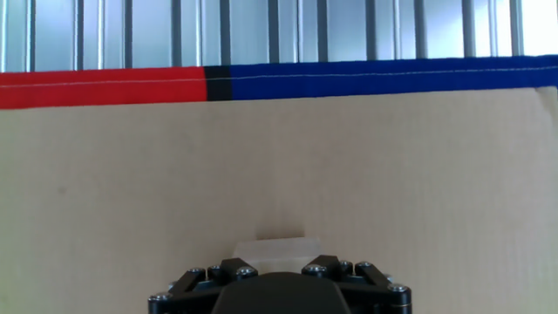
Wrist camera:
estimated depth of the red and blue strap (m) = 0.32
